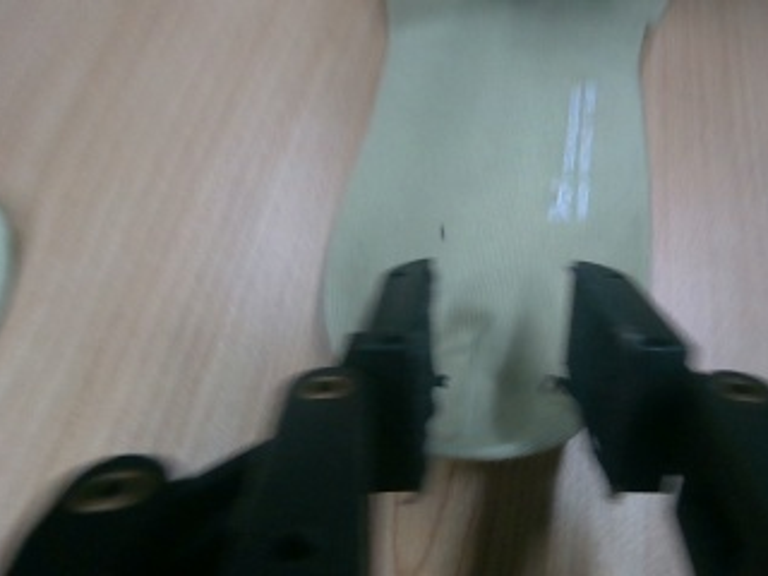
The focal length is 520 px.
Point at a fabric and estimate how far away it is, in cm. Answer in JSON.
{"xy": [498, 188], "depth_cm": 14.1}
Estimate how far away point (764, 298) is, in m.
0.129
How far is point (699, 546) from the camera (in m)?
0.067
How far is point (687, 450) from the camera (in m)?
0.070
